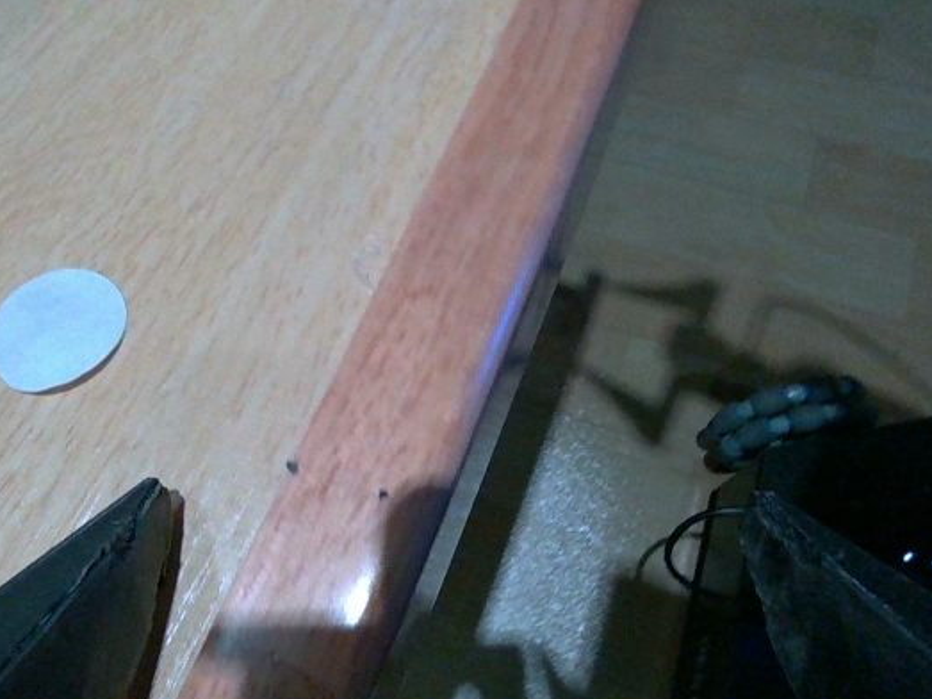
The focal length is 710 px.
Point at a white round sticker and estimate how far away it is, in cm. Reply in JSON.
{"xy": [56, 330], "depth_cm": 12.6}
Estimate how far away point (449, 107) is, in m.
0.146
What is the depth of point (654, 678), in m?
0.680
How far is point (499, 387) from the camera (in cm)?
12.0
